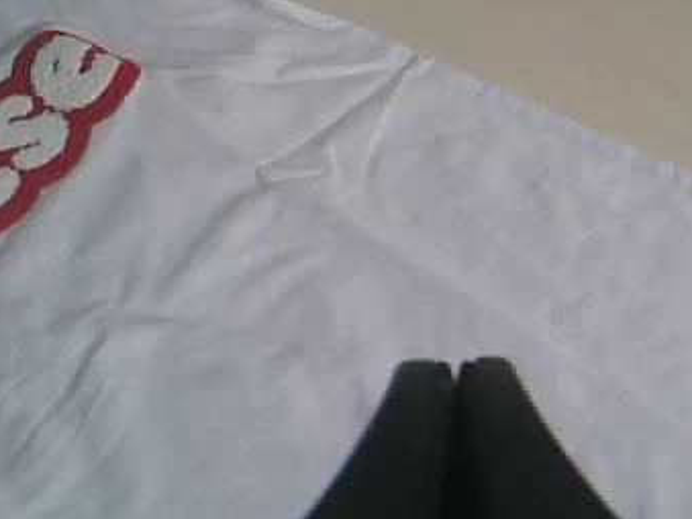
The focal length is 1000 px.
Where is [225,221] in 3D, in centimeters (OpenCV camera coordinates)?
(-5.6, -1.8, 47.8)

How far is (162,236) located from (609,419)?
0.710ft

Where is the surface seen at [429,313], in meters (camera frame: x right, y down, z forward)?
(0.036, 0.023, 0.440)

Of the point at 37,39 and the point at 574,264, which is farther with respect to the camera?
the point at 37,39

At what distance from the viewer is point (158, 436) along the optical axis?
426 millimetres

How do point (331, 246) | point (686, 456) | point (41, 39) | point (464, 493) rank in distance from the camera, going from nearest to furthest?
point (464, 493) < point (686, 456) < point (331, 246) < point (41, 39)

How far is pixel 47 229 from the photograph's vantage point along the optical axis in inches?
19.06

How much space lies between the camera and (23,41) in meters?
0.551

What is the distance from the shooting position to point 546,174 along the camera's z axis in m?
0.474

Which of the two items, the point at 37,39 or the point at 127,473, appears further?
the point at 37,39

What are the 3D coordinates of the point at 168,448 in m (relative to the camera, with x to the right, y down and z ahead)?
(-0.070, 0.074, 0.422)

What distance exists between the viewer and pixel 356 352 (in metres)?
0.434

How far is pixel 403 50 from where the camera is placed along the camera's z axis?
1.727 feet

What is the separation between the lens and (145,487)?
16.36 inches

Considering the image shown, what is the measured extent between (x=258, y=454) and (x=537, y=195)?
17.1 centimetres

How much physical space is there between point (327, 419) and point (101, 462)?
0.090m

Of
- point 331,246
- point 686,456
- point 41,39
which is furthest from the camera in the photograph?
point 41,39

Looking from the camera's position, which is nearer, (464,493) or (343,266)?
(464,493)

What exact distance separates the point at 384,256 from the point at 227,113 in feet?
0.388

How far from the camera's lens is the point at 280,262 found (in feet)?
1.519

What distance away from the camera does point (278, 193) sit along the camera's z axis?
48.3 cm

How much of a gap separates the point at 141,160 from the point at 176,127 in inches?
0.95

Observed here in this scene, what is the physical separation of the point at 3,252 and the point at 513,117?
247 mm
